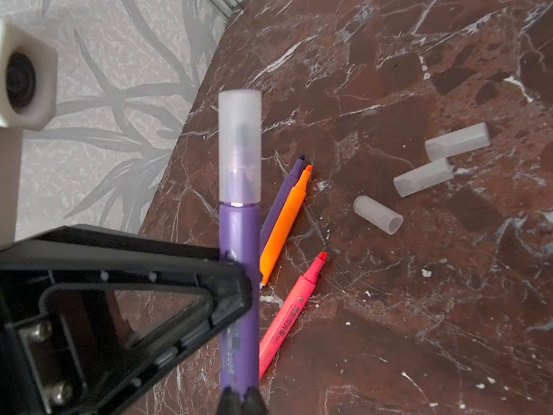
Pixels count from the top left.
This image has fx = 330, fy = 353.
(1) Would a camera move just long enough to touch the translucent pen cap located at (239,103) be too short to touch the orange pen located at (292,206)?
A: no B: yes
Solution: B
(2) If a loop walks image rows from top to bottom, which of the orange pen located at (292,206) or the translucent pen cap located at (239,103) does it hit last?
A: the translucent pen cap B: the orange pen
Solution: B
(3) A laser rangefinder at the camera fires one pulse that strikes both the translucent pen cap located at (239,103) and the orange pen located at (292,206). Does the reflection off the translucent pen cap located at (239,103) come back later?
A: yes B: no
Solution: B
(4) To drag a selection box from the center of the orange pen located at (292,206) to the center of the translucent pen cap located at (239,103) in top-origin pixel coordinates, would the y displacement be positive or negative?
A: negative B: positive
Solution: A
